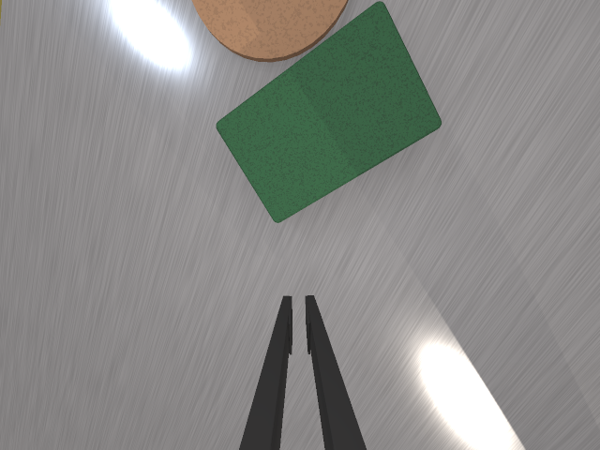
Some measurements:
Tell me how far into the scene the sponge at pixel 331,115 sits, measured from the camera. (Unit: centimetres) The depth is 11.1 cm.
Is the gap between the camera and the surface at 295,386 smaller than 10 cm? No.
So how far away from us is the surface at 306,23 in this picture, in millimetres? It's about 123 mm away.
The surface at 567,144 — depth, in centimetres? Around 12.4 cm.
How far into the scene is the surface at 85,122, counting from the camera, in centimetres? Around 15.4 cm.
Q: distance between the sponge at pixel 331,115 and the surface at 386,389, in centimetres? roughly 20.6 cm
